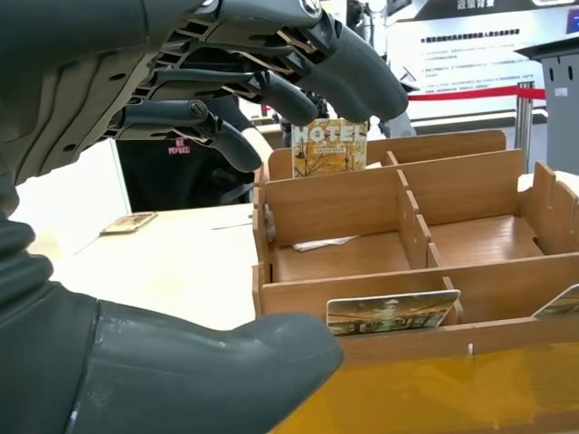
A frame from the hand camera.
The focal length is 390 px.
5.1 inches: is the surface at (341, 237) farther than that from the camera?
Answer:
Yes
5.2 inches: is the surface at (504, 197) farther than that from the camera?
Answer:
Yes
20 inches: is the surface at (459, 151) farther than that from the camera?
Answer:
No
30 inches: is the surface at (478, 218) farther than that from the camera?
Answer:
No
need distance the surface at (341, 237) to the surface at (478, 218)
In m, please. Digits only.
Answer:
0.112
